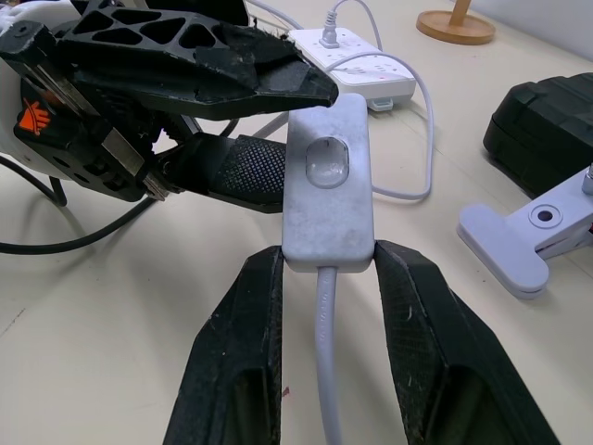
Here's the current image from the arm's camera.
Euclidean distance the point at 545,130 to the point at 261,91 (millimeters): 258
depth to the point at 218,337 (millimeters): 65
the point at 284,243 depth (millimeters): 100
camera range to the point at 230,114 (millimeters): 95
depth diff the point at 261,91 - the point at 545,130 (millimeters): -170
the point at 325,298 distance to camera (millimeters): 95
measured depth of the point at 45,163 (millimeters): 137
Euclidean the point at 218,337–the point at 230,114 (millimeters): 58
